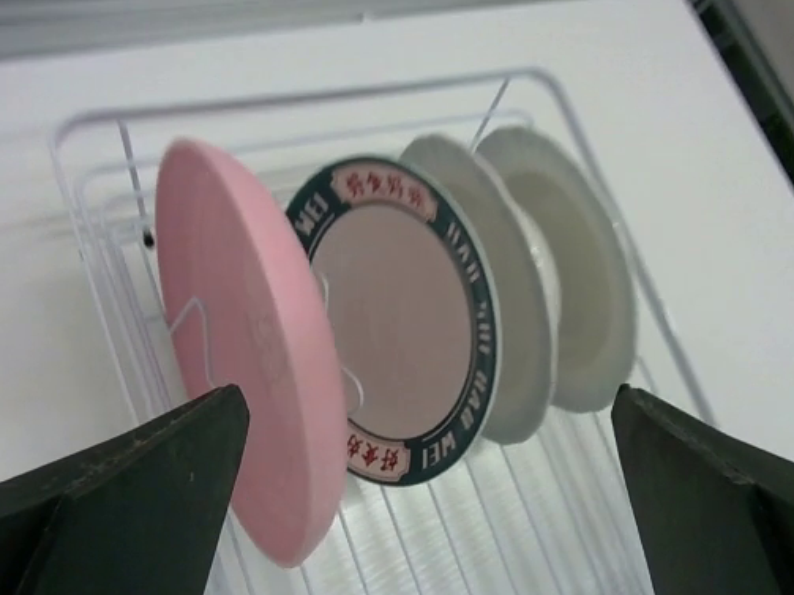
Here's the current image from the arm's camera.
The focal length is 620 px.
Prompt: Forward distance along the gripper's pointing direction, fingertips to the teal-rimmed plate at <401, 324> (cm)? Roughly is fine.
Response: 13 centimeters.

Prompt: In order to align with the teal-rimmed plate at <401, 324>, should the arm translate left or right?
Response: Left.

